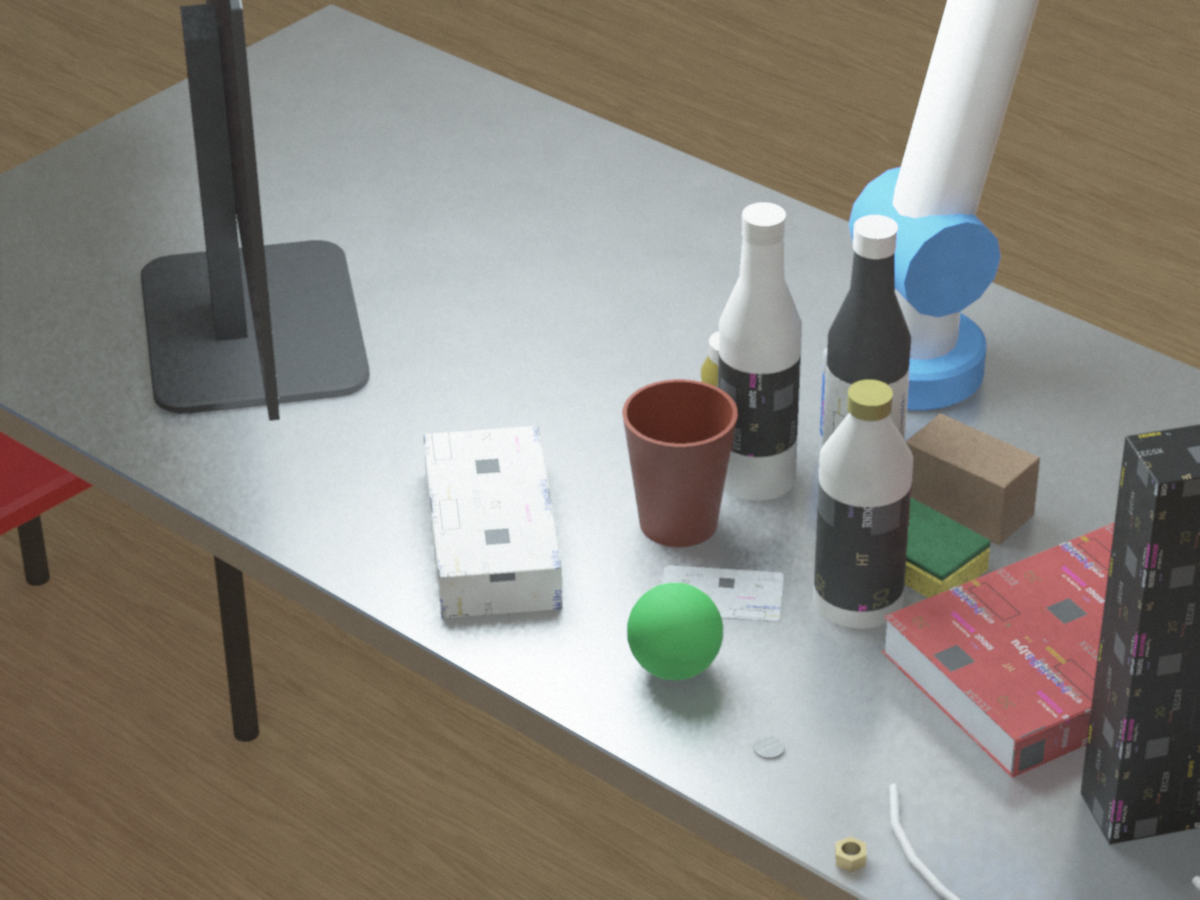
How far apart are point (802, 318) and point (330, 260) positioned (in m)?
0.395

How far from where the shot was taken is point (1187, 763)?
1.811m

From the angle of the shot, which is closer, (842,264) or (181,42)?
(842,264)

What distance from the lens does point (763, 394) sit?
2075 millimetres

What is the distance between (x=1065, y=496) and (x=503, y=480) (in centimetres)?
41.9

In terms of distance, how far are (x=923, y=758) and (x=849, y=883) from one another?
5.07 inches

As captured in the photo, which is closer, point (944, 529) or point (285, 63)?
point (944, 529)

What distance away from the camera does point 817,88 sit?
13.909 feet

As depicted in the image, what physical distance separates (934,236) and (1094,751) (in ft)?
1.517

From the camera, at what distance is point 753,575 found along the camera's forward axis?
81.11 inches

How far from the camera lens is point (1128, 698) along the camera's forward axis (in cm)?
176.4

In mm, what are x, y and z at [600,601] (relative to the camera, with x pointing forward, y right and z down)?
(2039, 0, 108)

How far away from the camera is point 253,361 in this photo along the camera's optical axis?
226.5cm

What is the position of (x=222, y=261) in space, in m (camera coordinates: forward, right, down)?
(2.246, -0.295, -0.147)

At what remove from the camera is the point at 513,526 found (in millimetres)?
2047

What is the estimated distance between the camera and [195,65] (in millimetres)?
2141

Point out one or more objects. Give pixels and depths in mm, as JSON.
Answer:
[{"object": "coin", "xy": [768, 747], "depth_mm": 1912}, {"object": "cup", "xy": [679, 458], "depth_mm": 2026}]

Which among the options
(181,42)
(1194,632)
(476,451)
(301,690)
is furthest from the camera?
(181,42)
